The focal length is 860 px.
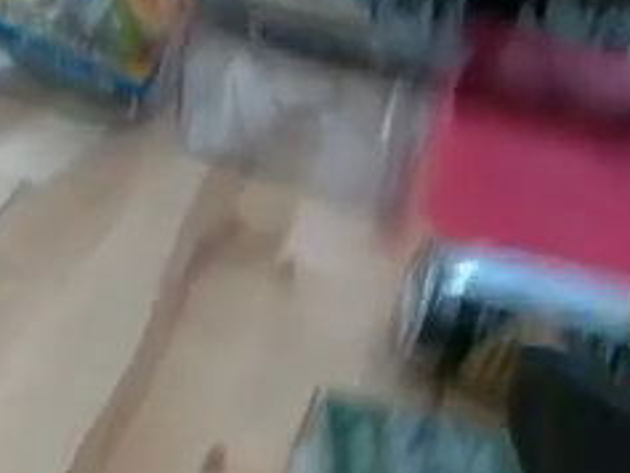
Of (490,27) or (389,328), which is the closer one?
(389,328)

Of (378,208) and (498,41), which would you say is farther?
(498,41)

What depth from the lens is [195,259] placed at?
43.8 centimetres

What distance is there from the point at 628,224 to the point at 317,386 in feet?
0.696

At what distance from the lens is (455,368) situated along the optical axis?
1.285 ft

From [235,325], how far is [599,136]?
17.24 inches

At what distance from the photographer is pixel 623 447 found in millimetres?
90

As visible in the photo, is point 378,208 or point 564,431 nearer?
point 564,431

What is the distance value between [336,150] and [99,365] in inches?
8.68

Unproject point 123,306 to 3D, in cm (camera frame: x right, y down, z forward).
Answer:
(-8.8, 3.2, 38.7)

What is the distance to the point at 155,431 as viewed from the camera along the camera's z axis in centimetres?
32.8

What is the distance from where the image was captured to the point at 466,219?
511 millimetres

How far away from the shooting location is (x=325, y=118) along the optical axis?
0.508 meters

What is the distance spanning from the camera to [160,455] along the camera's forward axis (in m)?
0.318

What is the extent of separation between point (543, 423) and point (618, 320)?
0.298 meters

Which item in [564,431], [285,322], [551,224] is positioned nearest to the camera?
[564,431]

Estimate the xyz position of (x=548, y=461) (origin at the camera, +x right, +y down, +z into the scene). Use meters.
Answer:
(0.026, 0.025, 0.103)

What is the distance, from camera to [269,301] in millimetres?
424

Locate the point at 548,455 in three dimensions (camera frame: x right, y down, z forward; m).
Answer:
(0.026, 0.025, 0.103)

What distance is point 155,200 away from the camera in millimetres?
474

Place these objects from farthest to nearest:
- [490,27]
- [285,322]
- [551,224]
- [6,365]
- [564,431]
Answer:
[490,27] → [551,224] → [285,322] → [6,365] → [564,431]

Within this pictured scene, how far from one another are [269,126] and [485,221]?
0.134 meters

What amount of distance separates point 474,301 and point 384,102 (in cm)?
16.3
